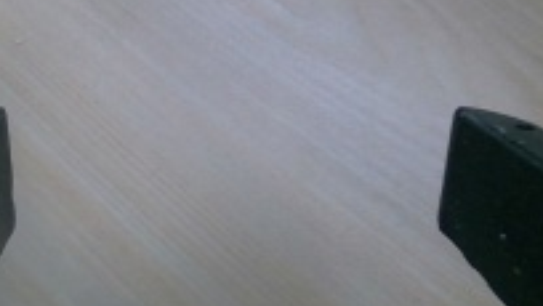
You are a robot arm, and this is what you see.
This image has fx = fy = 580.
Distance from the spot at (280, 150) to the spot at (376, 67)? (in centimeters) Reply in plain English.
The vector from the spot at (376, 67) to the spot at (280, 150) has a length of 4.1 centimeters.

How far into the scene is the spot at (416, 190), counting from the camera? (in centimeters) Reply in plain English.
From where the picture was taken, the spot at (416, 190) is about 19.1 centimeters away.

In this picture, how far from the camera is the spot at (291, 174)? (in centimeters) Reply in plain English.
In camera coordinates, the spot at (291, 174) has a depth of 19.0 centimeters.

